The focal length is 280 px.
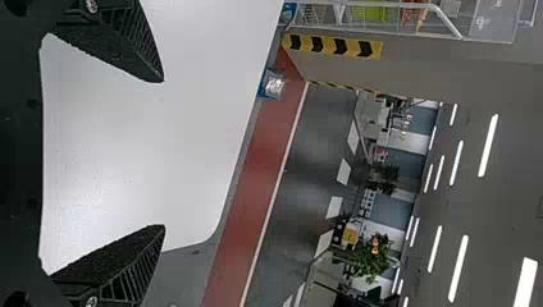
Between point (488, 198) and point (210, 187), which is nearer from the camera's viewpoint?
point (210, 187)

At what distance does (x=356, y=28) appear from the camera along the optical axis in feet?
5.315

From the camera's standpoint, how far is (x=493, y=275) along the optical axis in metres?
3.796

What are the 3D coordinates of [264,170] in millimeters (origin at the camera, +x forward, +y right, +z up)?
(2648, -107, -175)

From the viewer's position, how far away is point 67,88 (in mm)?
232

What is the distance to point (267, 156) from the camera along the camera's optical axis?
103.72 inches

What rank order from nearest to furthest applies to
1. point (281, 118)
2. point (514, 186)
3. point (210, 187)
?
point (210, 187) → point (281, 118) → point (514, 186)

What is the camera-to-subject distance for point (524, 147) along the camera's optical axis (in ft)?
13.058

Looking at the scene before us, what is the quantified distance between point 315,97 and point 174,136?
11.030 ft

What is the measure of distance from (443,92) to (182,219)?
2501mm

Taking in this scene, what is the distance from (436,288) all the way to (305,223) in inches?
150.97

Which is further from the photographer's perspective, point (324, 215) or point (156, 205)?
point (324, 215)

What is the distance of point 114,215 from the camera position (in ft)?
0.994

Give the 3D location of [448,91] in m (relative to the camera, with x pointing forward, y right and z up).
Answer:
(2.240, 1.406, 0.496)

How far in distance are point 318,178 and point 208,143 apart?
438.4 cm

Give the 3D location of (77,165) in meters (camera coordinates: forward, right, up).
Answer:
(0.255, -0.184, -0.012)

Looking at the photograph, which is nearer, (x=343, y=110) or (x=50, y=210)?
(x=50, y=210)

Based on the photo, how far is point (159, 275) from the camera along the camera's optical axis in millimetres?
1600

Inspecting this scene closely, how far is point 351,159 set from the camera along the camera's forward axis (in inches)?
302.60

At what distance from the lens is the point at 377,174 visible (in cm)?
1230.0

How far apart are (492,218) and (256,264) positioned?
12.632 feet

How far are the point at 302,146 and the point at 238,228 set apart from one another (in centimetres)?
150.9

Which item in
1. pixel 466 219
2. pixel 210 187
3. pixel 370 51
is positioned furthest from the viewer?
pixel 466 219
